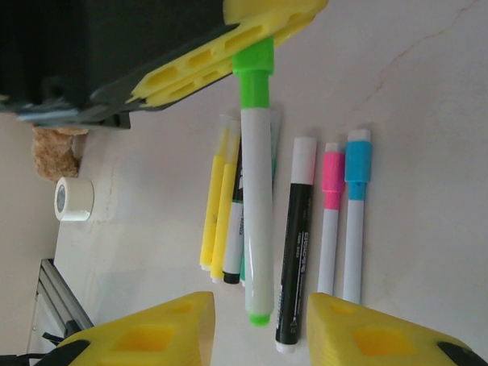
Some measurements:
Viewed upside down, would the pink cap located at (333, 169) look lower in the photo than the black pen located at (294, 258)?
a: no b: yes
b

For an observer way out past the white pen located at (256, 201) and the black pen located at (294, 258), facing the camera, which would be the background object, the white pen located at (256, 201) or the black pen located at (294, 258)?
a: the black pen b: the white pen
b

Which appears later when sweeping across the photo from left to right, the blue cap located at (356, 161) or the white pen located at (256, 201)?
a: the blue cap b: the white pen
a

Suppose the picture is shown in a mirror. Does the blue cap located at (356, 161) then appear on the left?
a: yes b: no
a

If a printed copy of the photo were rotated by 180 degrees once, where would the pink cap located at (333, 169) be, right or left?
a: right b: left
b

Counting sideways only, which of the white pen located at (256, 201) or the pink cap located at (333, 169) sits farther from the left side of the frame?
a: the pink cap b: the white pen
a

